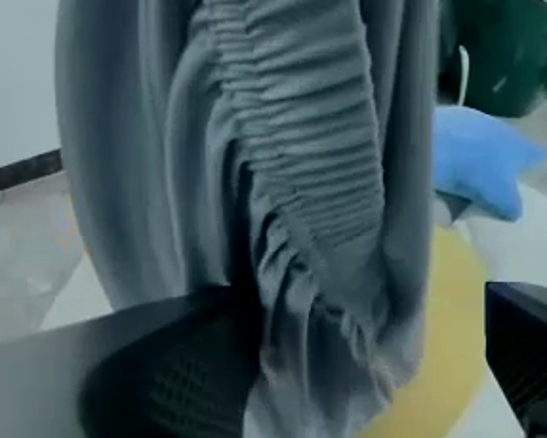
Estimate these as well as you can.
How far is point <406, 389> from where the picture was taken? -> Roughly 0.272 m from the viewpoint.
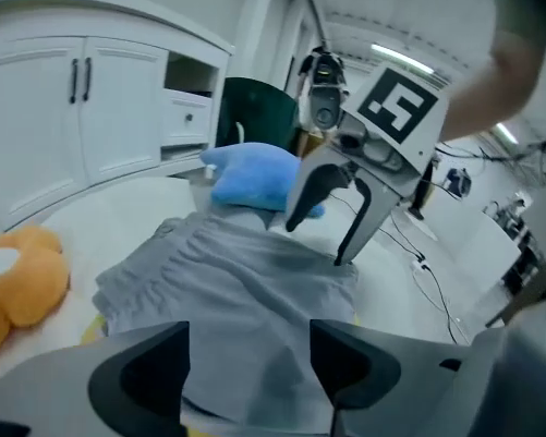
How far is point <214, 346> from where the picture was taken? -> Roughly 0.107 m from the viewpoint.
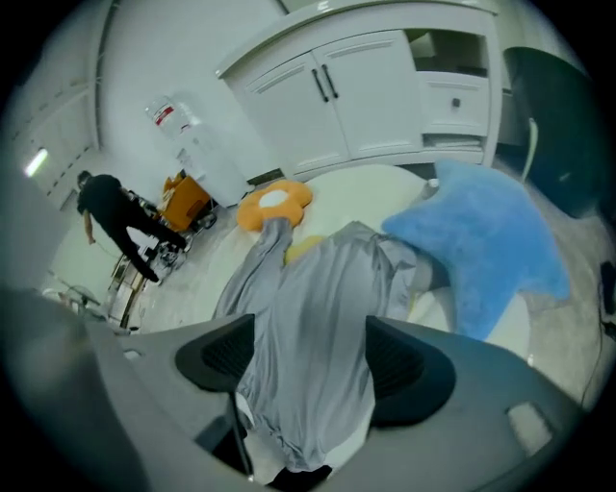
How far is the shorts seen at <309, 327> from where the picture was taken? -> Roughly 0.217 m from the viewpoint.
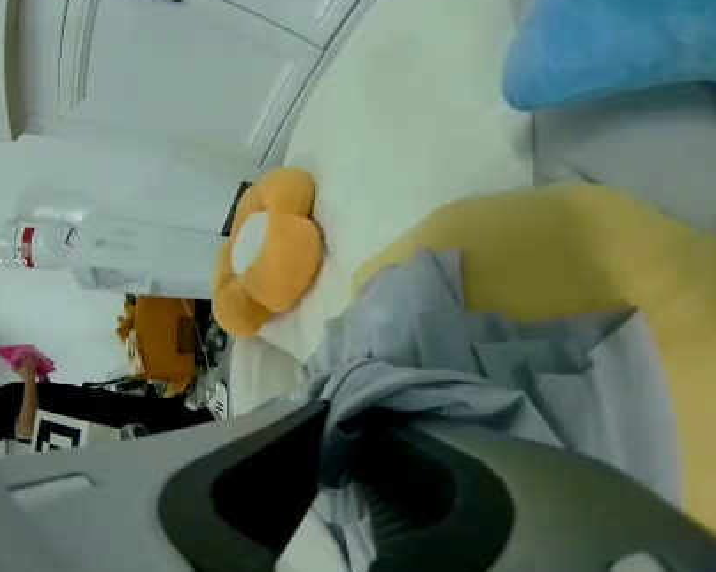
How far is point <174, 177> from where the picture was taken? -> Roughly 0.962 m from the viewpoint.
